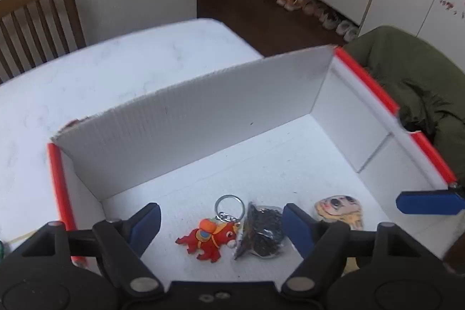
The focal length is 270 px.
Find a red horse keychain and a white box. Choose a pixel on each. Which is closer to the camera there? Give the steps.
Red horse keychain: at (216, 232), depth ≈ 23.3 cm
White box: at (301, 127), depth ≈ 31.8 cm
Compare the depths: 23.3 < 31.8
Answer: red horse keychain
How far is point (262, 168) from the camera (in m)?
0.28
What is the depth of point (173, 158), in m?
0.26
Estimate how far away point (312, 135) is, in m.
0.31
